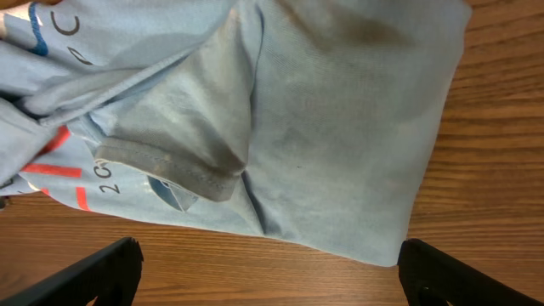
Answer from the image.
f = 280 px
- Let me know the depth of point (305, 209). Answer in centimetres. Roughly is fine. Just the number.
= 18
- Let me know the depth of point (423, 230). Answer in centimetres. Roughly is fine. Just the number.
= 19
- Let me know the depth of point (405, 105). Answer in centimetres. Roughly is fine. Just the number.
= 14
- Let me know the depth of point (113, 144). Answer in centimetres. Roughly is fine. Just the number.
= 15
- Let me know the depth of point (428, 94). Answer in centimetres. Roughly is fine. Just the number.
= 14
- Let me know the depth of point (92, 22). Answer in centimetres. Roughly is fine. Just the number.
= 16
